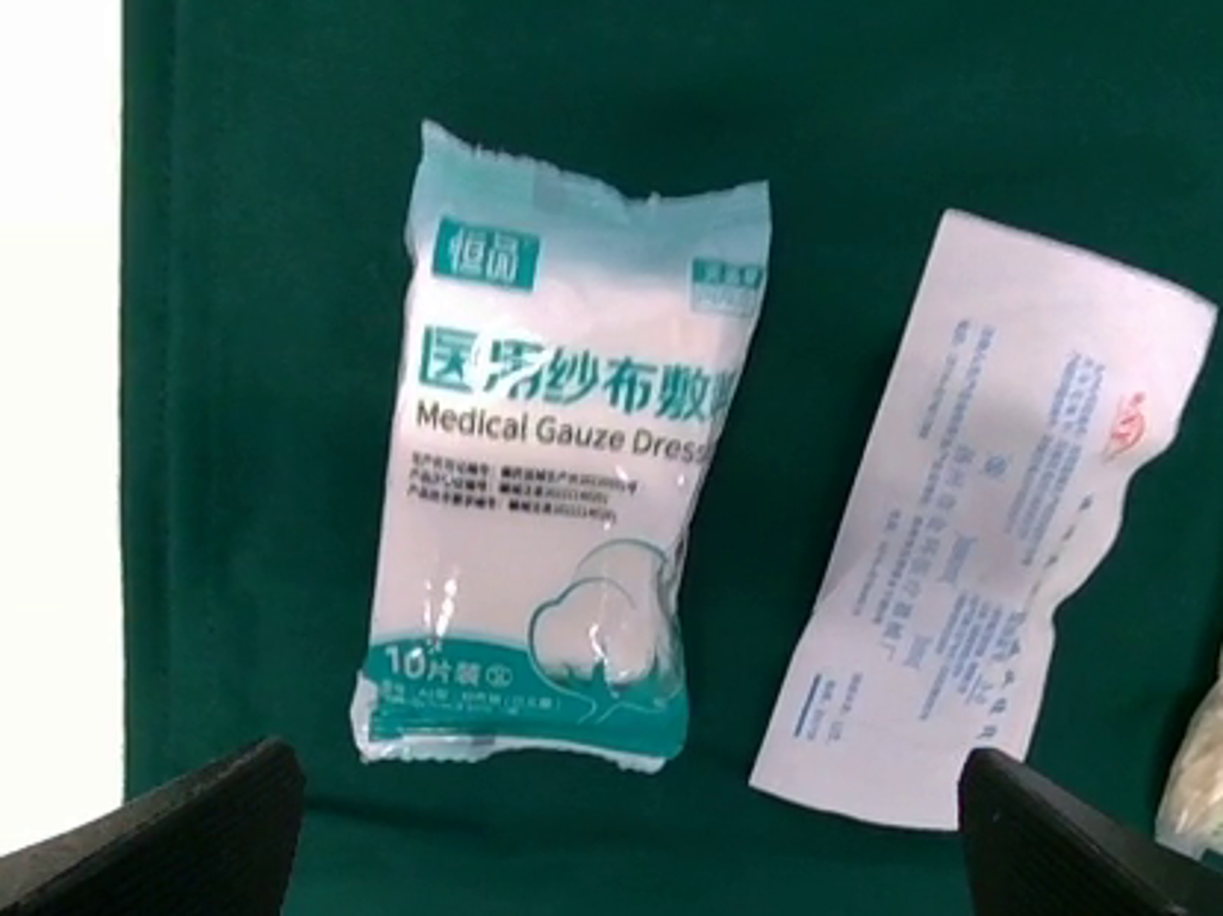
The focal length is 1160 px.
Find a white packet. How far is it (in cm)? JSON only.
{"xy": [1044, 372], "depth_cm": 20.2}
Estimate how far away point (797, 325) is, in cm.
20.3
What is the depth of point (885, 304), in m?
0.203
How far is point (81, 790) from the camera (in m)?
0.220
